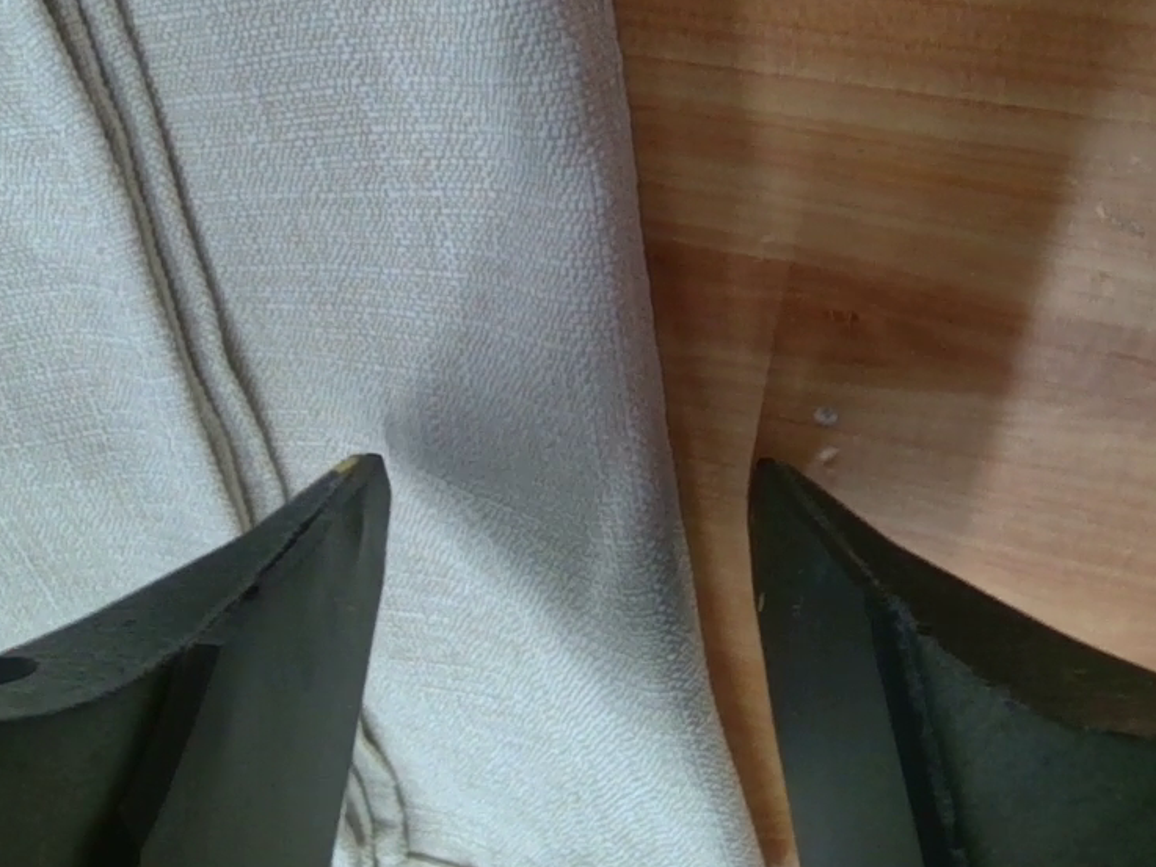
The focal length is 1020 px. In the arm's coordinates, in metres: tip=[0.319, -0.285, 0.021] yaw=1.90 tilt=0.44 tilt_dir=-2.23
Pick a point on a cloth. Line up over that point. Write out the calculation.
Cloth: pixel (96, 83)
Going straight down, the gripper lands at: (569, 487)
Error right in the image ≈ -0.068 m
Error up in the image ≈ 0.054 m
Image right, in the arm's axes = (cos(yaw), sin(yaw)) = (cos(1.90), sin(1.90)) = (-0.323, 0.946)
Image up, in the arm's axes = (-sin(yaw), cos(yaw)) = (-0.946, -0.323)
Move = error right × image right + error up × image up = -0.068 × (-0.323, 0.946) + 0.054 × (-0.946, -0.323) = (-0.029, -0.082) m
Target = tip + move = (0.319, -0.285) + (-0.029, -0.082) = (0.290, -0.367) m
Length of the move = √((-0.029)² + (-0.082)²) = 0.087 m
Lined up already (within 0.02 m)? 0.087 ≥ 0.02, so no
